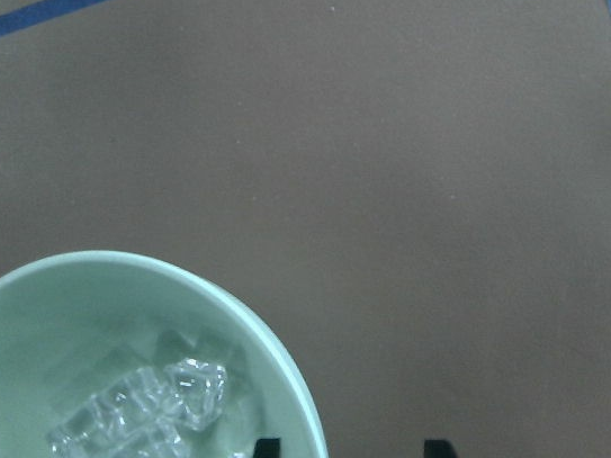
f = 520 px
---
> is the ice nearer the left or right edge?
left
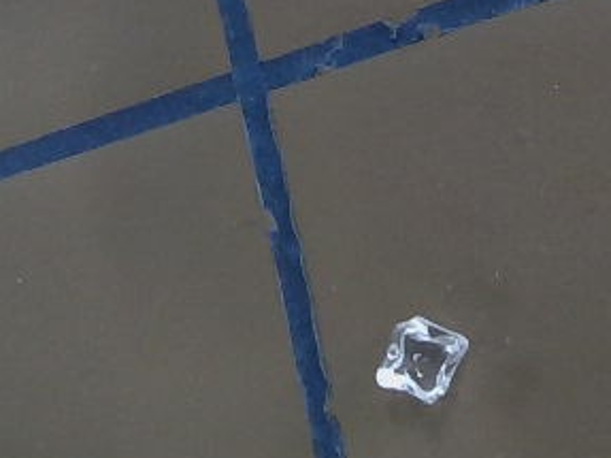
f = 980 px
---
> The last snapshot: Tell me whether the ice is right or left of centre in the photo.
right
